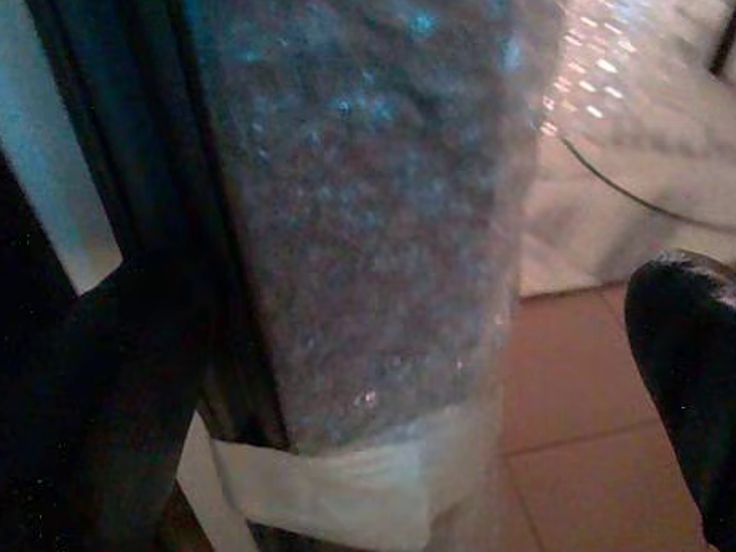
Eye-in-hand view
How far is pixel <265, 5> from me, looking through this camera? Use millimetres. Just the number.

75

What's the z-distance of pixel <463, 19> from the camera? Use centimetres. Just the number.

8.0

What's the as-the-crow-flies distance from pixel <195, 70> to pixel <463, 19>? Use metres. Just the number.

0.034

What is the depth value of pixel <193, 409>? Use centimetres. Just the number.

9.3

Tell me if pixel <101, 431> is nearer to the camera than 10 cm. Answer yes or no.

yes

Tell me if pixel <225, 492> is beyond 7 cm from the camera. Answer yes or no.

yes

